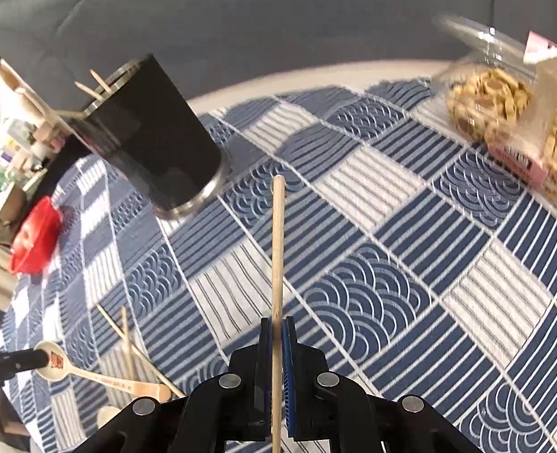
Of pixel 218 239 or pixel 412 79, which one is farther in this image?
pixel 412 79

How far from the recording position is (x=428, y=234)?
0.193 meters

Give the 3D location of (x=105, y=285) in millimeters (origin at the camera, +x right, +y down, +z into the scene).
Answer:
(-215, 68, 290)

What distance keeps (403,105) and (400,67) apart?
102mm

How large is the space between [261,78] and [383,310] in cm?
39.5

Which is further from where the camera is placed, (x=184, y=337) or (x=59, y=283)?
(x=59, y=283)

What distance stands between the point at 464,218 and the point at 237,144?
0.266m

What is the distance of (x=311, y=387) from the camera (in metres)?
0.074

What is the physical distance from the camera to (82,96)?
0.470 m

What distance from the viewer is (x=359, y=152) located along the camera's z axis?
259 millimetres

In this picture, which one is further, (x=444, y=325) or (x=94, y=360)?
(x=94, y=360)

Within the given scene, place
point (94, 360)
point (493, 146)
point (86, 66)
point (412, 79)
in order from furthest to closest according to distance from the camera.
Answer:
point (86, 66) → point (412, 79) → point (94, 360) → point (493, 146)

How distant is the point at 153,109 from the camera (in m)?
0.213

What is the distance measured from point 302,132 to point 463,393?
292 millimetres

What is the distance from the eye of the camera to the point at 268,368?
8.2 centimetres

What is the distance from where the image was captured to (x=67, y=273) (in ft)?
1.129

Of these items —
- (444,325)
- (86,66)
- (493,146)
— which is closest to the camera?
(444,325)

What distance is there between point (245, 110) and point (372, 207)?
250mm

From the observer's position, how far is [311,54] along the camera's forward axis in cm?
35.3

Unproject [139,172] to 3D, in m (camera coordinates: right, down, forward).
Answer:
(-0.135, -0.056, 0.244)

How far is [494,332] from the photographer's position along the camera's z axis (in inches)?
5.34

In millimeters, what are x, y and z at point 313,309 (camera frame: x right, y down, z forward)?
(26, 60, 193)

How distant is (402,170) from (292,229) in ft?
0.376
